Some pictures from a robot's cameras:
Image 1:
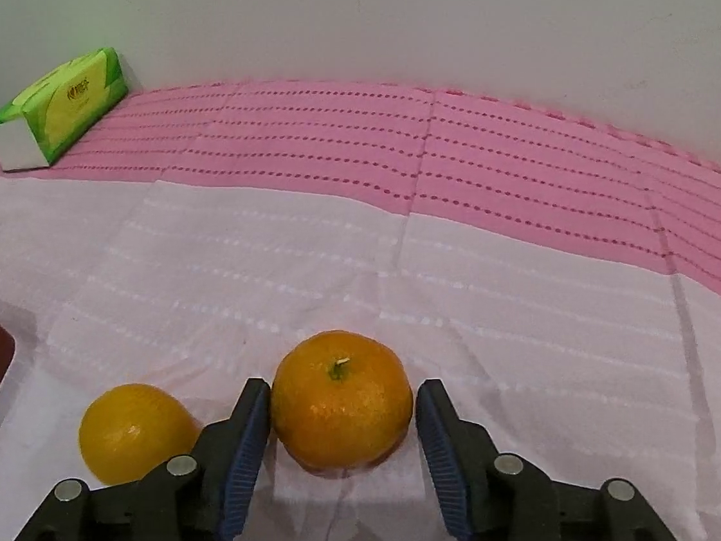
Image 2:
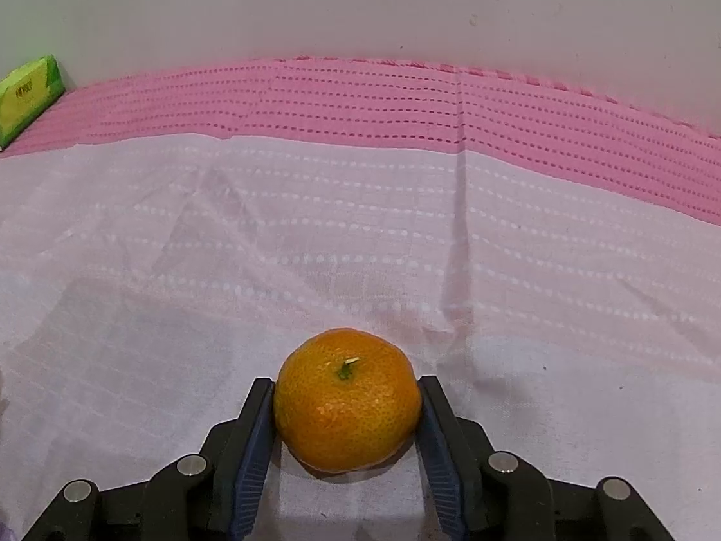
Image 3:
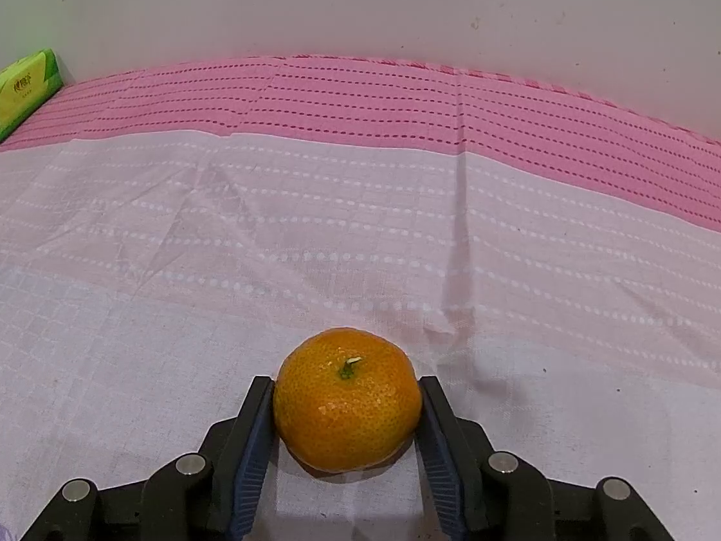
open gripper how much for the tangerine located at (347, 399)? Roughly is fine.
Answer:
4 cm
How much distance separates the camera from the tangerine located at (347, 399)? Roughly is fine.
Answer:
9 cm
